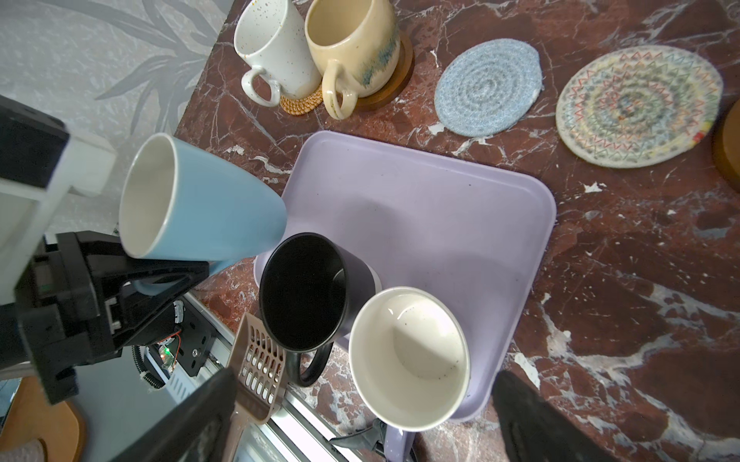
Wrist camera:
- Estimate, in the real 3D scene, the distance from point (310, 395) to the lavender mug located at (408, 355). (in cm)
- 13.1 cm
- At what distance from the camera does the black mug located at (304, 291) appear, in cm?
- 26.9 cm
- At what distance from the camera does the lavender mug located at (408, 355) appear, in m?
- 0.256 m
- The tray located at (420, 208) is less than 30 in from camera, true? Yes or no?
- yes
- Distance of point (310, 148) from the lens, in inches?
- 14.7 in
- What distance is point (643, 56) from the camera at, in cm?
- 22.8 cm
